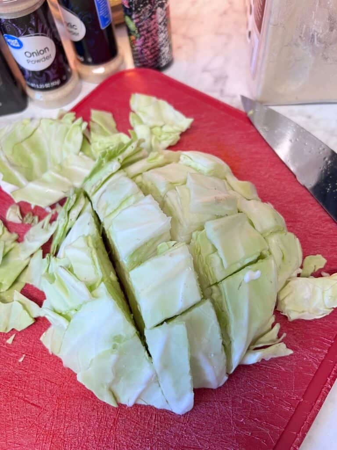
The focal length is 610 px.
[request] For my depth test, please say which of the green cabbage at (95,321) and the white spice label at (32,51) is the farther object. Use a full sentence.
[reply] In terms of distance to the camera, between the green cabbage at (95,321) and the white spice label at (32,51) the larger belongs to the white spice label.
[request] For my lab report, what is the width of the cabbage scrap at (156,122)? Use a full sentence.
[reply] A grasp on the cabbage scrap at (156,122) requires a jaw opening of about 5.3 cm.
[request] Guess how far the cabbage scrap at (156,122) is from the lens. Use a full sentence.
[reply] In this image, the depth of the cabbage scrap at (156,122) is roughly 51.9 cm.
